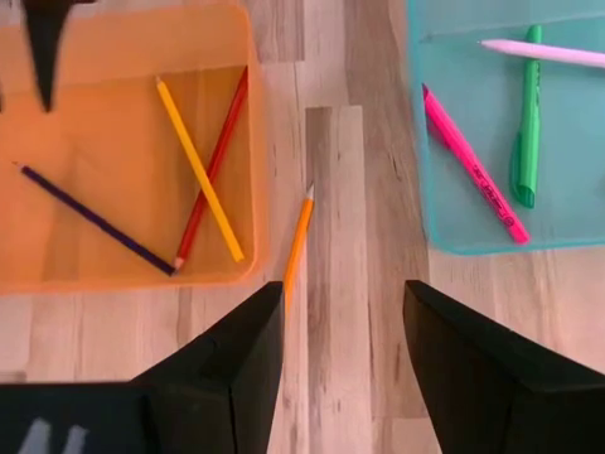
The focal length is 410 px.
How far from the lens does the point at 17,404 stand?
3.5cm

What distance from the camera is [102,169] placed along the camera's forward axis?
33.6 cm

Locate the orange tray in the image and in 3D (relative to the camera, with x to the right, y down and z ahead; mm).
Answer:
(90,270), at (-168, 35, 326)

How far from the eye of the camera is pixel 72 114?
0.347m

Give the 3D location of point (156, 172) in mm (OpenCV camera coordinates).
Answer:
(-117, -44, 330)

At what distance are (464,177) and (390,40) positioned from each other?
12.4 cm

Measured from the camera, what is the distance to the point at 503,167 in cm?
29.8

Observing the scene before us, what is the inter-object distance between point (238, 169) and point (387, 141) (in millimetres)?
118

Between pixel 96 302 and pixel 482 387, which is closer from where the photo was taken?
pixel 482 387

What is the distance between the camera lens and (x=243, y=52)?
0.319m

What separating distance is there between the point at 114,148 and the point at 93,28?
0.293ft

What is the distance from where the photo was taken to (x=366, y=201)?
30.9 cm

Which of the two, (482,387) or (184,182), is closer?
(482,387)

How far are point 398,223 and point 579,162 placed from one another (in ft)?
0.459

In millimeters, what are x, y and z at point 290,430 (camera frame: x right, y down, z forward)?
(-8, 146, 291)

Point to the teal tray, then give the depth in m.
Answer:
[555,233], 0.288 m

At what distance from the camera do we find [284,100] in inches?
12.86

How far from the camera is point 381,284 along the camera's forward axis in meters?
0.299

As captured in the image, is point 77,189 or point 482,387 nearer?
point 482,387
